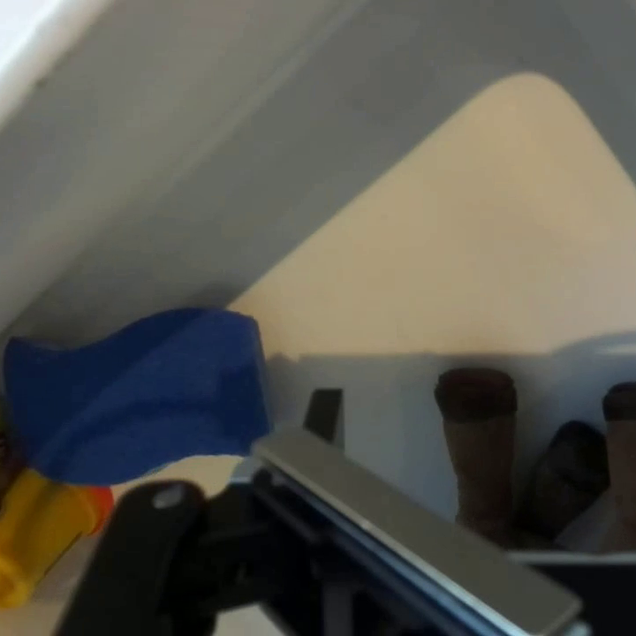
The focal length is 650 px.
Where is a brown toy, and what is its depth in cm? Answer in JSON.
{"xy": [479, 469], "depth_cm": 26.8}
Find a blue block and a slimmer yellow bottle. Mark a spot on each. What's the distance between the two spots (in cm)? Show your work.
Blue block: at (139, 398), depth ≈ 29.5 cm
Slimmer yellow bottle: at (19, 534), depth ≈ 28.2 cm
Offset in the image plane ≈ 7.4 cm
Depth offset = 29.5 - 28.2 = 1.3 cm
Straight-line distance = sqrt(offset in the image plane^2 + depth offset^2) = sqrt(7.4^2 + 1.3^2) = 7.5 cm
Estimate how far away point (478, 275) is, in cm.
27.2
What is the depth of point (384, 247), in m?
0.270
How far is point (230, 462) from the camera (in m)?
0.322
